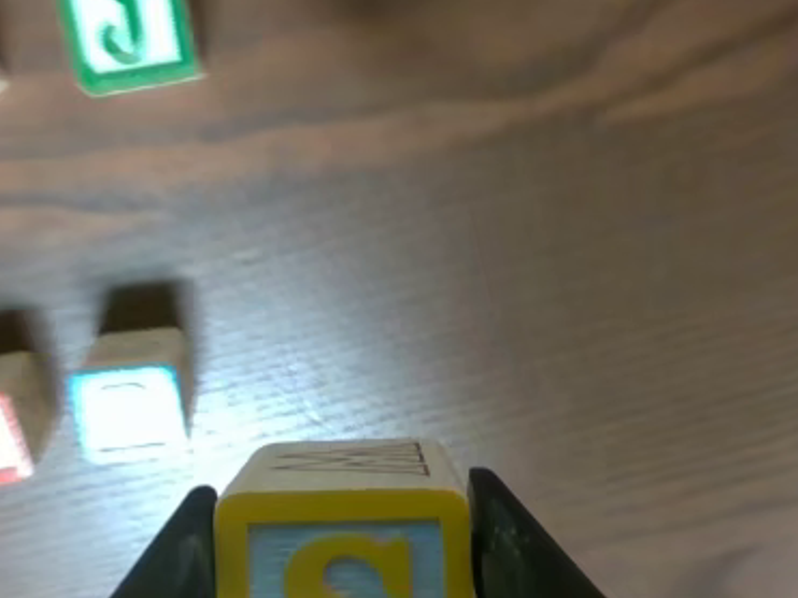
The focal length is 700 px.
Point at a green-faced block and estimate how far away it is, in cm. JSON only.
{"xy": [123, 5], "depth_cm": 17.4}
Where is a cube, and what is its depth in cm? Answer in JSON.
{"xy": [343, 513], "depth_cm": 7.9}
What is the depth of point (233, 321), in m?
0.233
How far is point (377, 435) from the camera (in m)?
0.250
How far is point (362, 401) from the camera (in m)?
0.246
